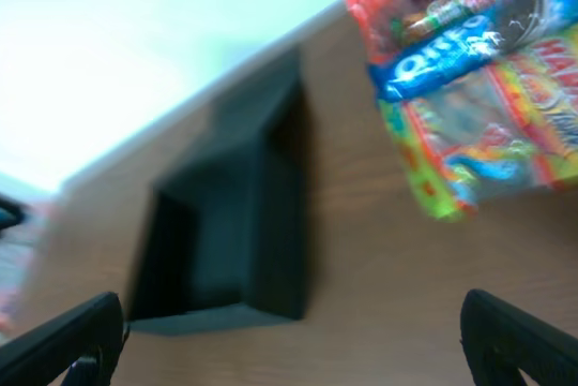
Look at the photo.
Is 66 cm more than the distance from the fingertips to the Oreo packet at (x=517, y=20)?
yes
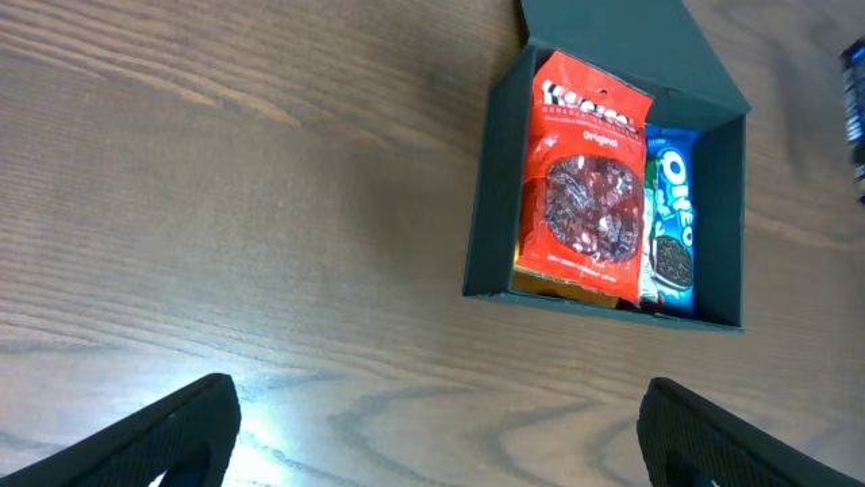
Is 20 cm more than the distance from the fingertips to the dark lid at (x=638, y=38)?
no
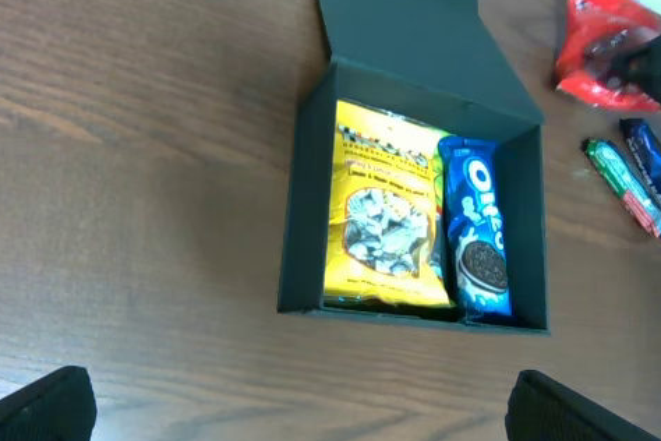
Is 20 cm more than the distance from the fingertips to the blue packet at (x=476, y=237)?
no
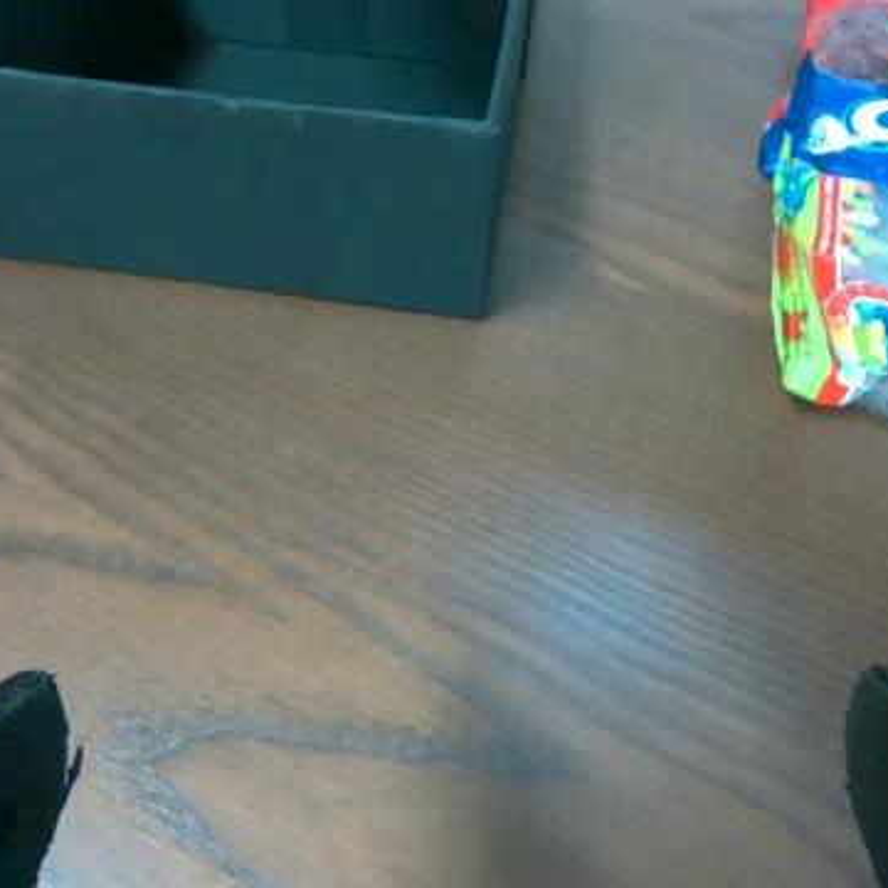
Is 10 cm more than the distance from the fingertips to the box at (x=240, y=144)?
no
